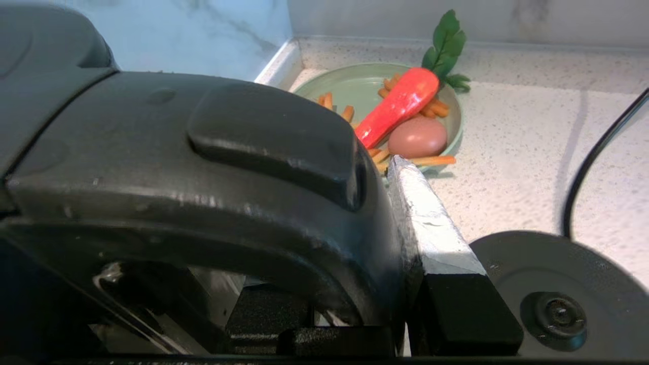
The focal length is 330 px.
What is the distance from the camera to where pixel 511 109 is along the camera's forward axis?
0.36 meters

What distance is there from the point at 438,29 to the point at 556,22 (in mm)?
123

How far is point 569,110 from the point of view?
345mm

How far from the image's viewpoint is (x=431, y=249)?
0.08 metres

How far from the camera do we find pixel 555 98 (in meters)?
0.36

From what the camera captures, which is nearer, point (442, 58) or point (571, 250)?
point (571, 250)

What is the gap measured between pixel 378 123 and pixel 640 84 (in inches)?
11.09

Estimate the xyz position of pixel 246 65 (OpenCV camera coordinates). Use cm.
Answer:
(-9.2, -14.1, 38.2)

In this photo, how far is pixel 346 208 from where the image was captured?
0.07 m

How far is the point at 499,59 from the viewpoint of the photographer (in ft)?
1.23

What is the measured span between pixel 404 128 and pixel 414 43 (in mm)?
153

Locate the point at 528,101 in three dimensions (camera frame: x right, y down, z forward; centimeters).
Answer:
(22.7, -9.5, 36.2)

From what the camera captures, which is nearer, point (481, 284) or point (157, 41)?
point (481, 284)

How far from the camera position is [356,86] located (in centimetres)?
40.9

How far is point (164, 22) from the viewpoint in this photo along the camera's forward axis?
0.871 ft

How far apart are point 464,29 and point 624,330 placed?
321 millimetres

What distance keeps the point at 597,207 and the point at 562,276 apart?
93 mm

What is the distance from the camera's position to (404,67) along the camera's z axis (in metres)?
0.41

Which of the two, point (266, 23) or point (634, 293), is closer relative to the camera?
point (634, 293)

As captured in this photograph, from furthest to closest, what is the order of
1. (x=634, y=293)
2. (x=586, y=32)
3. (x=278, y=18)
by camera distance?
(x=278, y=18), (x=586, y=32), (x=634, y=293)

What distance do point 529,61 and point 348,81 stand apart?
8.14 inches

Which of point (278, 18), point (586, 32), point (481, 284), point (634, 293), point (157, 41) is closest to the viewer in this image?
point (481, 284)

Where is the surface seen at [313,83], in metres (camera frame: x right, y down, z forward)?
(-0.014, -0.128, 0.408)
